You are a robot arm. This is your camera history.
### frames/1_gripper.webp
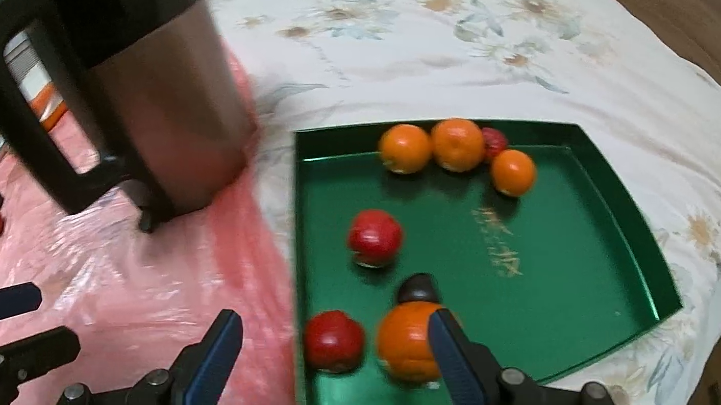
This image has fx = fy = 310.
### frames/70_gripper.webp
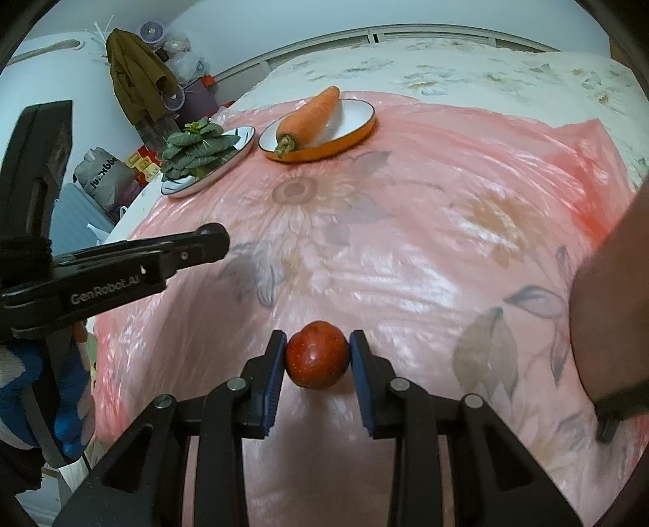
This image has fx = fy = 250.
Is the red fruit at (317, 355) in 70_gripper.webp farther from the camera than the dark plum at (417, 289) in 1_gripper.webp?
No

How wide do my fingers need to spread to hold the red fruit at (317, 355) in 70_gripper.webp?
28 millimeters

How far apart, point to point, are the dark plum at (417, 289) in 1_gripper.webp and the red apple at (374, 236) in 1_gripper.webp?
40 millimeters

